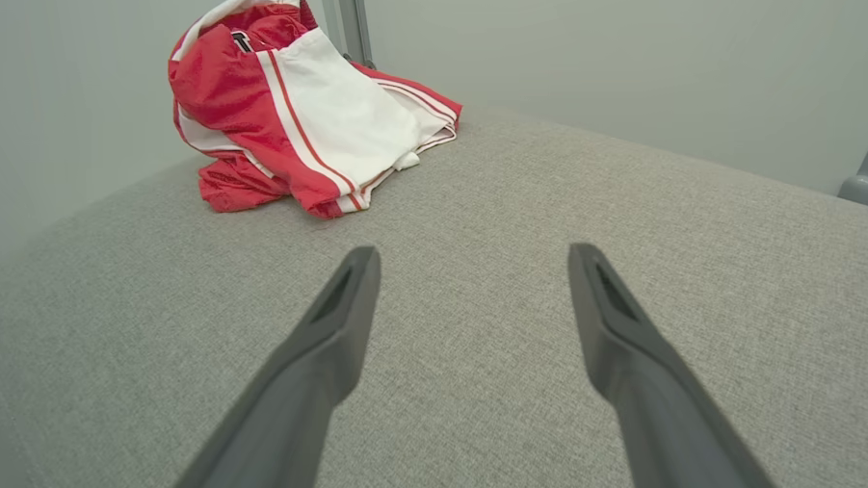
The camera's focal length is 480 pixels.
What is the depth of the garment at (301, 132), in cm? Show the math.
Actual size ~ 20.2 cm
Endpoints: (175, 45), (376, 184)
Size in the image = sqrt((376 - 175)**2 + (184 - 45)**2) = 244 px
Distance = focal length * actual size / size in the image = 480 * 20.2 / 244 = 39.7 cm
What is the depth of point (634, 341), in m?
0.080
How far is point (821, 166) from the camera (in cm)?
65.5
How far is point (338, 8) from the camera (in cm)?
100.7
